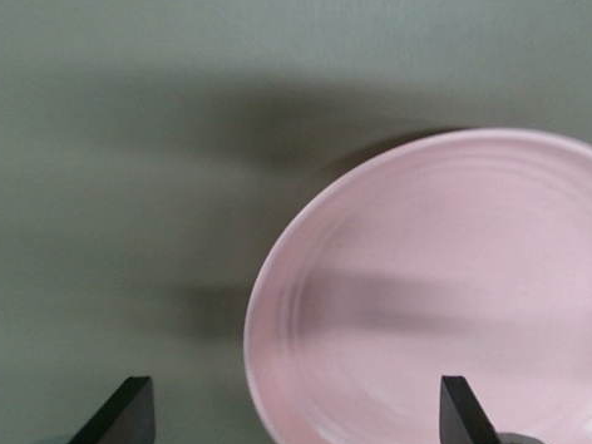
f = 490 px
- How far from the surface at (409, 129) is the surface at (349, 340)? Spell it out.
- One hundred eight millimetres.
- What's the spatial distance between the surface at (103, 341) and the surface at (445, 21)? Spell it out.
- Two hundred twenty-five millimetres.
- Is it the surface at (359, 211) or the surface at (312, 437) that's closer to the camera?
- The surface at (359, 211).
